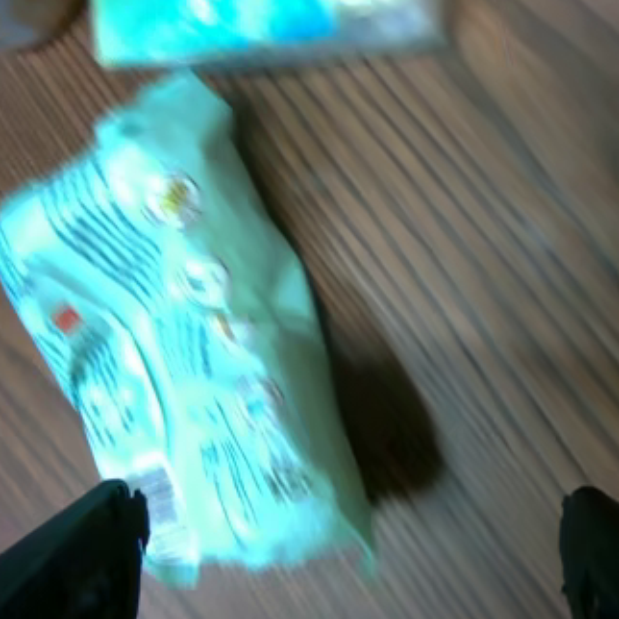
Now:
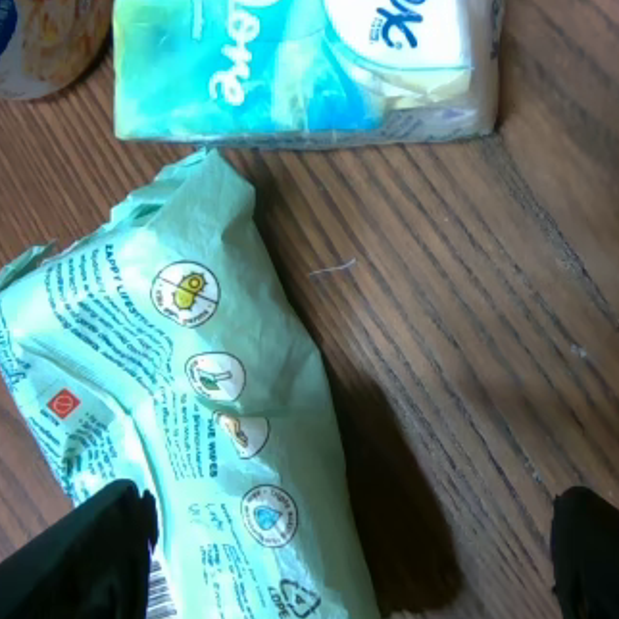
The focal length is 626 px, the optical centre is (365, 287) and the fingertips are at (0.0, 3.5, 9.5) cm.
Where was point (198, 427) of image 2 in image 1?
[191, 334]
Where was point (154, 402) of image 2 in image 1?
[149, 314]
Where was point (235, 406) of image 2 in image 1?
[223, 309]
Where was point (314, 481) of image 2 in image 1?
[301, 377]
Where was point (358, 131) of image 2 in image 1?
[320, 41]
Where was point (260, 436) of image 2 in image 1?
[248, 336]
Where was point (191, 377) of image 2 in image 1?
[181, 285]
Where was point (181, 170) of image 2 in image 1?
[162, 92]
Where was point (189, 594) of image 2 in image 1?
[191, 489]
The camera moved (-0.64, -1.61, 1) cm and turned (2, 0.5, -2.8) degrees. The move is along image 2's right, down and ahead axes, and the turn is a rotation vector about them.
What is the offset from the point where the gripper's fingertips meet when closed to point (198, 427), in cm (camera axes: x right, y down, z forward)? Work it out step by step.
Match in image 1: (191, 334)
Lens distortion: small
Without the rotation = (191, 334) rotated by (-2, -0.5, 2.8) degrees = (182, 347)
Shift in y = 347 − 427 = -80 px
Pixels from centre = 347 − 287 = 60 px
Depth = (focal length × move down − pixels from centre × move ahead) ÷ shift = (626 × (-1.61) − 60 × 1) ÷ (-80) = (-1007.86 − 60) ÷ (-80) = -1067.86 ÷ (-80) = 13.3 cm
Right of the camera = (x − centre x) × depth ÷ focal length = (198 − 365) × 13.3 ÷ 626 = -3.5 cm
Down from the camera = (y − centre y) × depth ÷ focal length = (427 − 287) × 13.3 ÷ 626 = 3.0 cm
From the fingertips = (right, down, depth) − fingertips = (-3.5, 3.0, 13.3) − (0.0, 3.5, 9.5) = (-3.5, -0.5, 3.8) cm
Between the fingers? no
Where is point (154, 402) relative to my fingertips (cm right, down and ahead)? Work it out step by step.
Match in image 1: (149, 314)
Lens distortion: small
Without the rotation = (149, 314) rotated by (-2, -0.5, 2.8) degrees = (141, 325)
Shift in y = 325 − 402 = -77 px
Pixels from centre = 325 − 287 = 38 px
Depth = (focal length × move down − pixels from centre × move ahead) ÷ shift = (626 × (-1.61) − 38 × 1) ÷ (-77) = (-1007.86 − 38) ÷ (-77) = -1045.86 ÷ (-77) = 13.6 cm
Right of the camera = (x − centre x) × depth ÷ focal length = (154 − 365) × 13.6 ÷ 626 = -4.6 cm
Down from the camera = (y − centre y) × depth ÷ focal length = (402 − 287) × 13.6 ÷ 626 = 2.5 cm
From the fingertips = (right, down, depth) − fingertips = (-4.6, 2.5, 13.6) − (0.0, 3.5, 9.5) = (-4.6, -1.0, 4.1) cm
Between the fingers? no
